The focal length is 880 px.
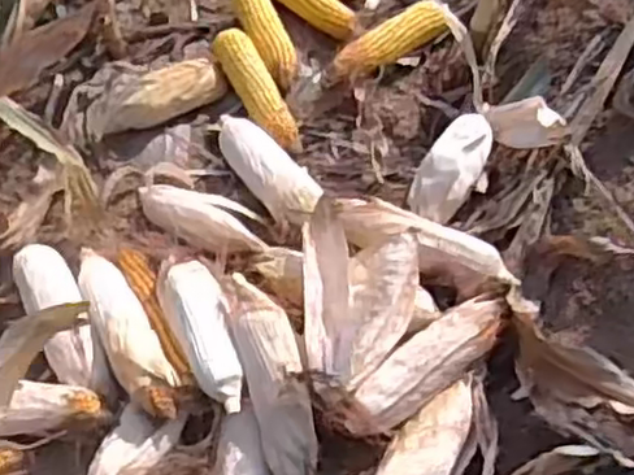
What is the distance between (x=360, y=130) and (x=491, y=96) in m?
0.200

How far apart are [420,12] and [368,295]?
47.5 centimetres

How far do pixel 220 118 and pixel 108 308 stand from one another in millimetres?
348

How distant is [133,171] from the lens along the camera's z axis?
3.852ft

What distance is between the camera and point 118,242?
110.3 cm

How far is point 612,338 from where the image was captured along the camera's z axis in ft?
3.314

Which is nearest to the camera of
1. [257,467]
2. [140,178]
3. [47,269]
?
[257,467]

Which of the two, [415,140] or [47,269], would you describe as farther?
[415,140]

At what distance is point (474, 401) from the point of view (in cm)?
98.1

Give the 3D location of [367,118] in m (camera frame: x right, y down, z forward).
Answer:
(0.068, -0.162, 1.198)

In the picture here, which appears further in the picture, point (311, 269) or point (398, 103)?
point (398, 103)

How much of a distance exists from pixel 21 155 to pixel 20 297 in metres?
0.296

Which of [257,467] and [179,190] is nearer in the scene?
[257,467]

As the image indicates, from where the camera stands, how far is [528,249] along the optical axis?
1.096m

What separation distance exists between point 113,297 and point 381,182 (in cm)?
37.0

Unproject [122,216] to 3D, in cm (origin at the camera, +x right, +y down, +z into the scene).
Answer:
(-25.2, -2.8, 114.6)

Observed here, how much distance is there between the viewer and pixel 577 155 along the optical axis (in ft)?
3.644

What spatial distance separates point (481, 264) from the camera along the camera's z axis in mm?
1058

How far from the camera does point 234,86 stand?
125.2cm

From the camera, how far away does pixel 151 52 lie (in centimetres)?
133.7

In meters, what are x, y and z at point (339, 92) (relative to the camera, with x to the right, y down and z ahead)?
(0.032, -0.206, 1.245)

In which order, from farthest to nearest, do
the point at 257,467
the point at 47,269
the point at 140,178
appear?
the point at 140,178, the point at 47,269, the point at 257,467

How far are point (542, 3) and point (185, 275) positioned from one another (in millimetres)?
699
